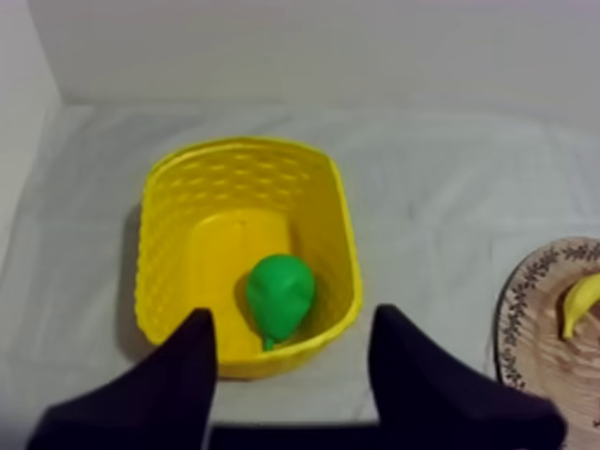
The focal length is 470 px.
Taking depth into account, what's the distance between the green toy pear near column 279, row 297 and pixel column 397, row 277?
A. 0.05 m
B. 0.02 m
C. 0.15 m
D. 0.08 m
-> C. 0.15 m
Taking depth into account, what's the distance between pixel column 379, row 212 and pixel column 483, row 75?
A. 0.18 m
B. 0.27 m
-> B. 0.27 m
Taking depth into account, what's the distance between pixel column 255, row 98 and pixel column 320, row 290?
A. 0.17 m
B. 0.33 m
-> B. 0.33 m
